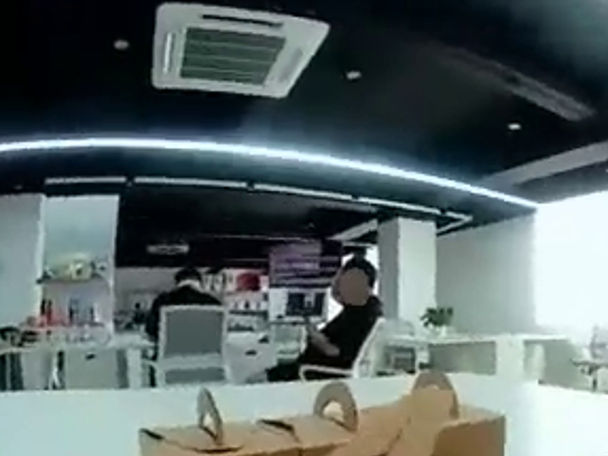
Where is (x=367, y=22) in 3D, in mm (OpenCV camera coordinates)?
(330, -1274, 2513)

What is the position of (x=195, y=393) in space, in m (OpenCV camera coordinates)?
(-0.254, 0.362, 0.949)

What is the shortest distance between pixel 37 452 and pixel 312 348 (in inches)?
83.70

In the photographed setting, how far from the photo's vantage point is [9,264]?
430.2 centimetres

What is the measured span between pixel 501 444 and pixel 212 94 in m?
3.380

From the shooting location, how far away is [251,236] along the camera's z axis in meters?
6.034

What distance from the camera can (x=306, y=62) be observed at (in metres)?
2.579

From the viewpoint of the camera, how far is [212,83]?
109.95 inches

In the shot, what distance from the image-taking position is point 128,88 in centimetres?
307.9

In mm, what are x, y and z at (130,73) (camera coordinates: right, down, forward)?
(-1239, -1156, 2905)

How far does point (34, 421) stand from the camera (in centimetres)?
62.0

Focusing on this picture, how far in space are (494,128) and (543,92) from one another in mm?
744

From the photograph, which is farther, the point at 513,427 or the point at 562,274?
the point at 562,274

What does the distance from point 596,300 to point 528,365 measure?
3.465 feet

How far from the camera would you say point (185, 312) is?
258.7 cm

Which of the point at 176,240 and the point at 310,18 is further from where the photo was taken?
the point at 176,240

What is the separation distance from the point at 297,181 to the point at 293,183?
2.19 inches

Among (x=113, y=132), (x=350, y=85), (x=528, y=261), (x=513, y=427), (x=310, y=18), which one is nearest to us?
(x=513, y=427)

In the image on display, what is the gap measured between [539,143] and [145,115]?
11.602ft

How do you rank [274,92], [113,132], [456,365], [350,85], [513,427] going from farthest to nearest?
[456,365] > [113,132] > [350,85] > [274,92] > [513,427]

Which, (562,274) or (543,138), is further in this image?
(562,274)

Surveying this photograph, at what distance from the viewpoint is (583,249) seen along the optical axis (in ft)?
13.851

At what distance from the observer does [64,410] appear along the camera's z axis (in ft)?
2.355
